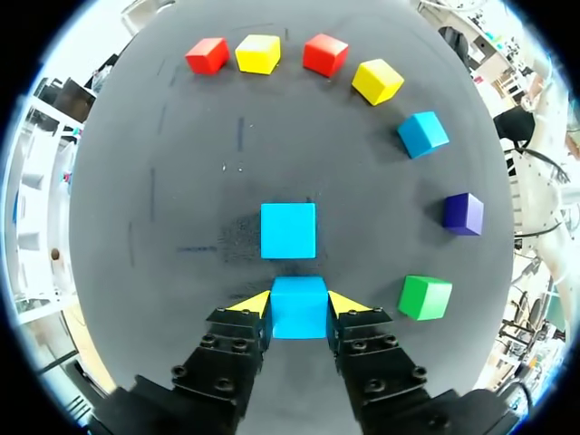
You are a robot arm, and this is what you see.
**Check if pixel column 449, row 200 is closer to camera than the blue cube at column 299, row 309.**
No

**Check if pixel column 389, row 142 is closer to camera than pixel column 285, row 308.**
No

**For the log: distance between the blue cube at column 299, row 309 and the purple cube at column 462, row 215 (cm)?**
14.8 centimeters

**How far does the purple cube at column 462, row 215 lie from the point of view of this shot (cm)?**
11.6 centimeters

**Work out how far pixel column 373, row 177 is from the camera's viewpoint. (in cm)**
13.7 centimeters

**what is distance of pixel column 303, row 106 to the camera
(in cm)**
13.7 centimeters

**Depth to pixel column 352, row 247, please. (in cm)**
13.4 centimeters

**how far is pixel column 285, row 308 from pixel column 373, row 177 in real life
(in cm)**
11.3 centimeters

